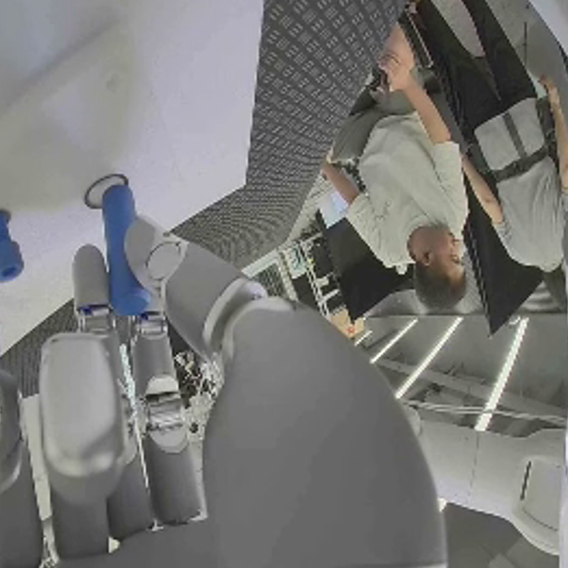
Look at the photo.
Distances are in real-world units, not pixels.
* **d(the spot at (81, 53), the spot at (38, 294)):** 5.8 in
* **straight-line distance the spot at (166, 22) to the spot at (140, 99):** 1.1 in
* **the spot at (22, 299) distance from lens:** 5.3 in
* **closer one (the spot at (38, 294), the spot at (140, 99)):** the spot at (140, 99)
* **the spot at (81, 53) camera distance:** 2.4 in
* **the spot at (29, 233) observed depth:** 3.9 in
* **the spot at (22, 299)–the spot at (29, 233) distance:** 2.6 in
